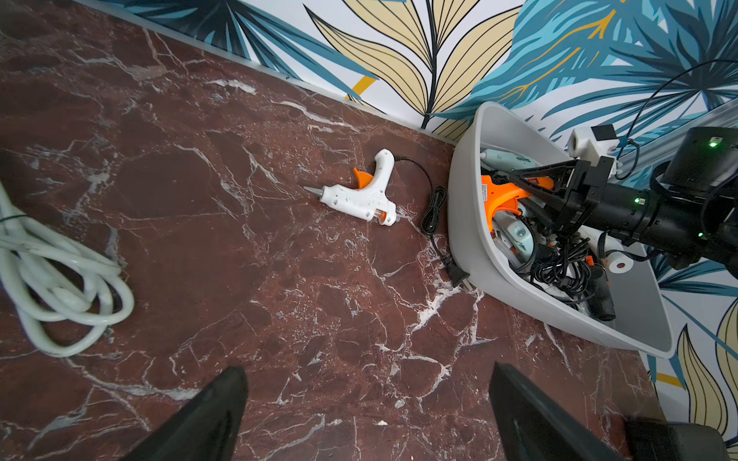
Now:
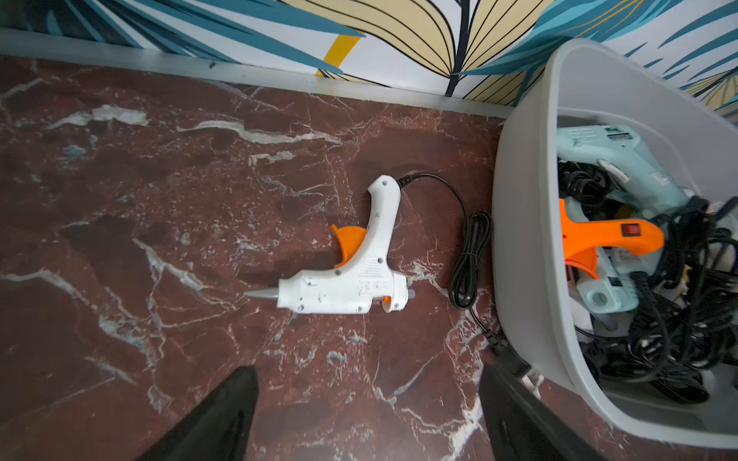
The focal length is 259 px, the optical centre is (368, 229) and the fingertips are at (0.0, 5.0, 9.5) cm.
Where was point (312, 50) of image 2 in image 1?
[347, 81]
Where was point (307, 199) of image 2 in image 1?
[338, 155]
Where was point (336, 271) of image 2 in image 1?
[356, 190]
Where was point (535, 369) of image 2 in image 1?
[472, 275]
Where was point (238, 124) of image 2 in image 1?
[303, 107]
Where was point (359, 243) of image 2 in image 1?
[369, 181]
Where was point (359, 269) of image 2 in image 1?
[369, 192]
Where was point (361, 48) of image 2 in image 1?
[375, 86]
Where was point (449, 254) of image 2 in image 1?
[421, 209]
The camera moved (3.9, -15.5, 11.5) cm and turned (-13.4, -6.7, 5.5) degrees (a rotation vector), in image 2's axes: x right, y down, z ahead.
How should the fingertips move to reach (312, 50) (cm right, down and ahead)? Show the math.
Same point in image 1: (347, 81)
Lens distortion: small, but non-square pixels can throw off triangulation
Estimated depth ≈ 24.7 cm
Right of the camera ≈ -5.4 cm
Down from the camera ≈ -16.0 cm
From the fingertips = (right, down, depth) - fingertips = (-5.4, -16.0, 24.7) - (0.0, 5.0, 9.5) = (-5.4, -21.0, 15.2) cm
Is that point where the fingertips would close? no
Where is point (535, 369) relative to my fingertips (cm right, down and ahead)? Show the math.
Same point in image 1: (472, 275)
Lens distortion: small
Corrected for the turn = (472, 275) rotated by (13.4, 6.7, -5.5) degrees = (509, 203)
Disparity in y = 203 - 369 = -166 px
Pixels from centre = 203 - 229 = -26 px
Depth = (focal length × move down - pixels from centre × move ahead) / disparity = (259 × (-15.5) - (-26) × 11.5) / (-166) = (-4014.5 - (-299)) / (-166) = -3715.5 / (-166) = 22.4 cm
Right of the camera ≈ 14.5 cm
Down from the camera ≈ 11.5 cm
From the fingertips = (right, down, depth) - fingertips = (14.5, 11.5, 22.4) - (0.0, 5.0, 9.5) = (14.5, 6.5, 12.9) cm
Is that point where the fingertips would close? no
